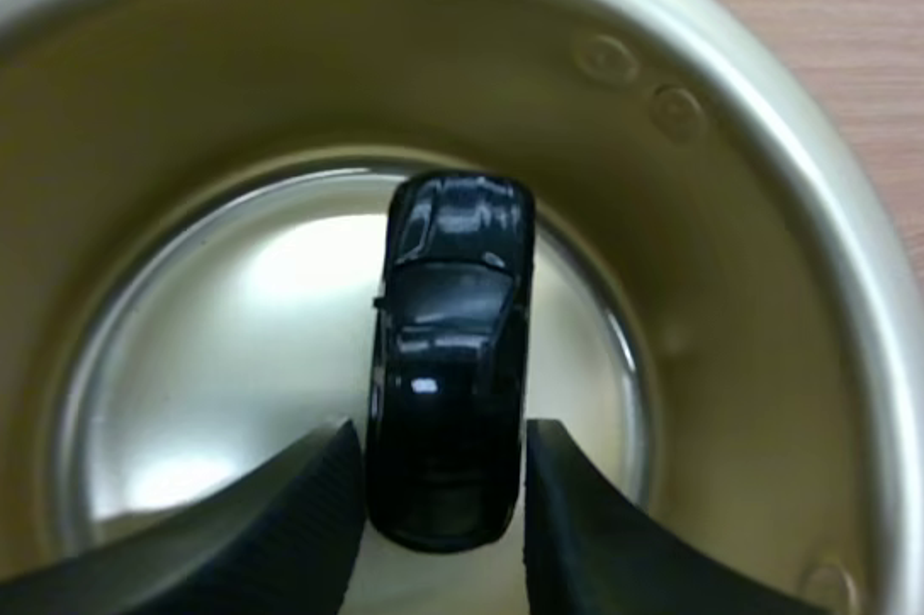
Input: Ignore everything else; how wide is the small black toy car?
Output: About 2.5 cm.
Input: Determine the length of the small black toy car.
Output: About 6.5 cm.
